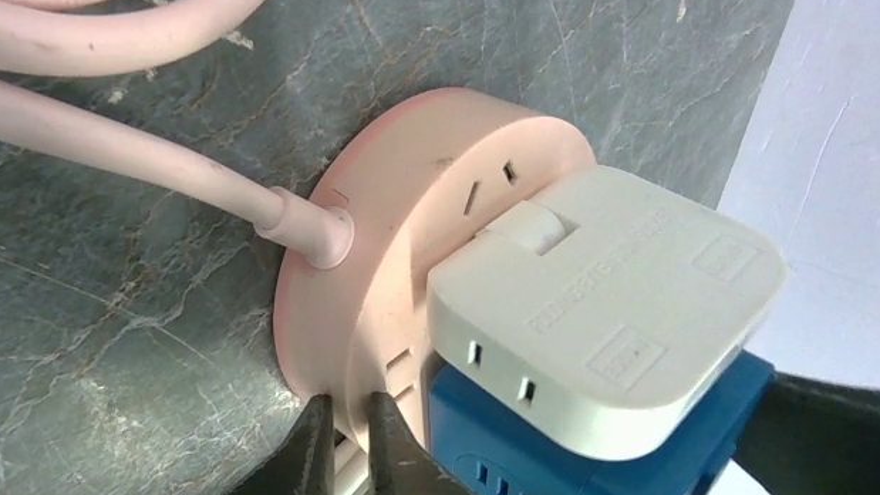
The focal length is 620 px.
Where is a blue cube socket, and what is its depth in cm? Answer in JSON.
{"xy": [562, 491], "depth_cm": 12.9}
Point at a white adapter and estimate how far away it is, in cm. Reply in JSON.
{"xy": [604, 295], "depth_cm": 12.4}
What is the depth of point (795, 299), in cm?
45.0
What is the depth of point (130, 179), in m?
0.11
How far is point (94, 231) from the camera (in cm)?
10.9
